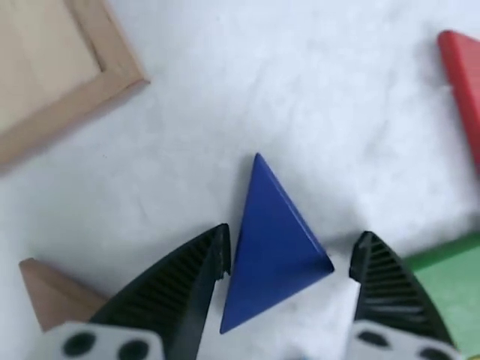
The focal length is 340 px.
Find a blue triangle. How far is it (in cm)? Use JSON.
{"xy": [280, 259], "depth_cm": 12.3}
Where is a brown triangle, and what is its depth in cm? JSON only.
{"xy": [61, 300], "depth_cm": 13.7}
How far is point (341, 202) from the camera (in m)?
0.127
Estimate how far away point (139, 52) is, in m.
0.127
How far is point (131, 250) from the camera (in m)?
0.140
